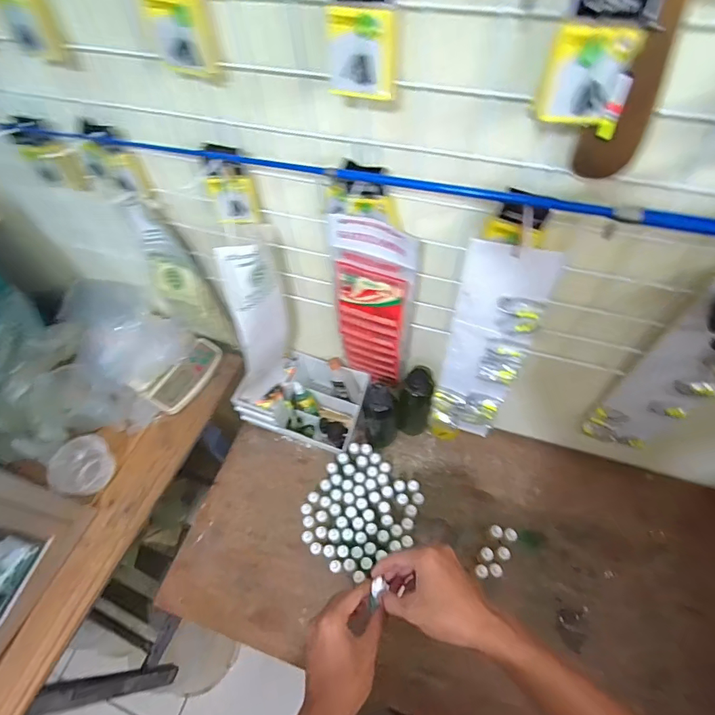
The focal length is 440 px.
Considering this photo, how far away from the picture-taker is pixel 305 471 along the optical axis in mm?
841

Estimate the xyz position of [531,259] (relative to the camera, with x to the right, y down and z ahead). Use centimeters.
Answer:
(18.5, -10.4, 46.6)

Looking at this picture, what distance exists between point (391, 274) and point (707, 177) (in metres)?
0.323

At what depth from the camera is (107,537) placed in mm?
735

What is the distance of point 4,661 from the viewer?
24.90 inches

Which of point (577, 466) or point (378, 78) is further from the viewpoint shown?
point (577, 466)

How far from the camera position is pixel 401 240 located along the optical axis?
51.5cm

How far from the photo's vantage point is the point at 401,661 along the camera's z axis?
684 mm

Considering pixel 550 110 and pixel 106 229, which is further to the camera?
pixel 106 229

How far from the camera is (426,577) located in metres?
0.477

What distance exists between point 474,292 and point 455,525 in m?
0.459

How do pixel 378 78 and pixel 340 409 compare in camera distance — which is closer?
pixel 378 78

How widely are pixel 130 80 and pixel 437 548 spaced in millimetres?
620

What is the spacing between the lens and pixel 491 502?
80.5cm

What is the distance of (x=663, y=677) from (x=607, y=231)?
67.9 cm

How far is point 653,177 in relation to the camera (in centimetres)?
38.4

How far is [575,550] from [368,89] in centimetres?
76.8

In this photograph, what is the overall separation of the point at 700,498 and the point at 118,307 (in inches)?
44.71

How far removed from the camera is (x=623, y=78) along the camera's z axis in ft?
1.023

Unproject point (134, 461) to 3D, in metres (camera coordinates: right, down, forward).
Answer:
(-0.402, 0.187, 0.790)

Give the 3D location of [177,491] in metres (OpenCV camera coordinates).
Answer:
(-0.487, 0.362, 1.186)

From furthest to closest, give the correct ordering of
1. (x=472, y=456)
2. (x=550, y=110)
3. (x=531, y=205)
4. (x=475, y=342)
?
1. (x=472, y=456)
2. (x=475, y=342)
3. (x=531, y=205)
4. (x=550, y=110)

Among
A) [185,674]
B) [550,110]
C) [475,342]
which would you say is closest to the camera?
[550,110]
